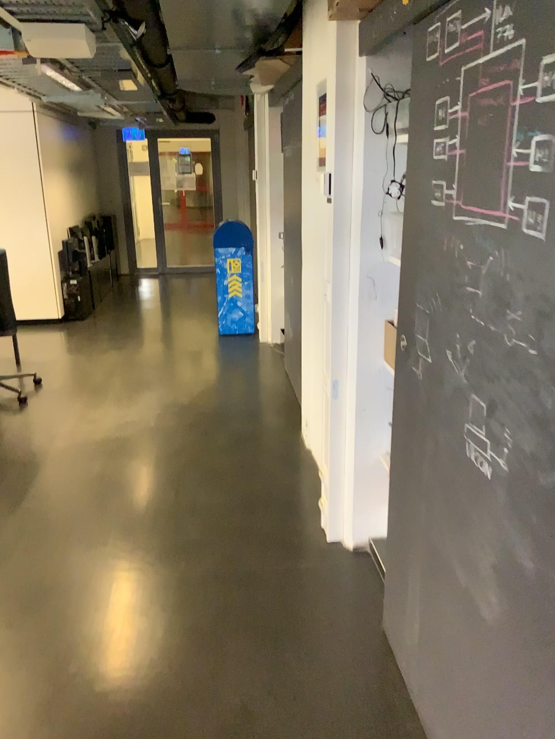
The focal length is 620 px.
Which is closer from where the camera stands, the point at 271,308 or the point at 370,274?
the point at 370,274

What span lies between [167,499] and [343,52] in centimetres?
209

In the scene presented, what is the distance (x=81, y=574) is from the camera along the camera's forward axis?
8.01 ft

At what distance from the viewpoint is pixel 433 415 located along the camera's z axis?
61.3 inches

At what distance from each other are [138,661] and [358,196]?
1.75 meters

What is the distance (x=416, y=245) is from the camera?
1.62 m

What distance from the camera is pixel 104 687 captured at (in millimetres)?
1913

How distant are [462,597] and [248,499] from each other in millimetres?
1698

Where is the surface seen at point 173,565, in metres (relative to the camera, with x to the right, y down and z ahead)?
(-0.42, 0.83, 2.49)

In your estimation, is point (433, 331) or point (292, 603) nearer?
point (433, 331)

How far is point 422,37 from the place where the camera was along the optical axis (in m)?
1.51

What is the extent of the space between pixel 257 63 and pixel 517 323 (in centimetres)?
335

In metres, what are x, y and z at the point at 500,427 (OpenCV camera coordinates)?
(0.43, 0.13, 1.18)

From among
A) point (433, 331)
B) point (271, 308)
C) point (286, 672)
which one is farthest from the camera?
point (271, 308)

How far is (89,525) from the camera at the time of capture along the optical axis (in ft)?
9.12

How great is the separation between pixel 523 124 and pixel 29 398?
3.90 meters

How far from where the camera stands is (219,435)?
3701 mm

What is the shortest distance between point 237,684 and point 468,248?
1494 millimetres

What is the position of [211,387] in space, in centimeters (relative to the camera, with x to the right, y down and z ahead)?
(-47, 19, 447)

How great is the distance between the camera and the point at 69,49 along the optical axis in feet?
9.47

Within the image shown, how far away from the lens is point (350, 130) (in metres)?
2.15

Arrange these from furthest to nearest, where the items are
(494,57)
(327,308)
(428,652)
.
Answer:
(327,308) > (428,652) > (494,57)

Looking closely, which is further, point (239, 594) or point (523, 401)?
point (239, 594)
